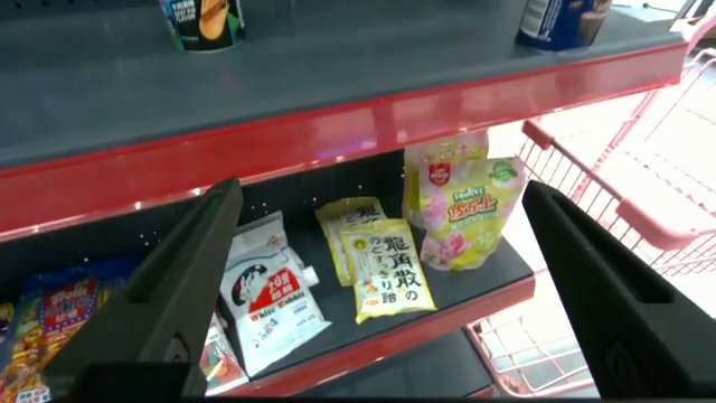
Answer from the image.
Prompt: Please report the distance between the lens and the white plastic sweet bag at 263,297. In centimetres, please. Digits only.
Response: 56.9

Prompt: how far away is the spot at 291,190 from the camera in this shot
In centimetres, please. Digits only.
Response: 69.3

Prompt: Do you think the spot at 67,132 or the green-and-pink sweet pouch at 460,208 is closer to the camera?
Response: spot at 67,132

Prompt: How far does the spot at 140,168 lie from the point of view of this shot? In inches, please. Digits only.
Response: 9.1

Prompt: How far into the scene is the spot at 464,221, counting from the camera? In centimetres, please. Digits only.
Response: 59.5

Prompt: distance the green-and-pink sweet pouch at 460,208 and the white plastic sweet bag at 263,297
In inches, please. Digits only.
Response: 13.4

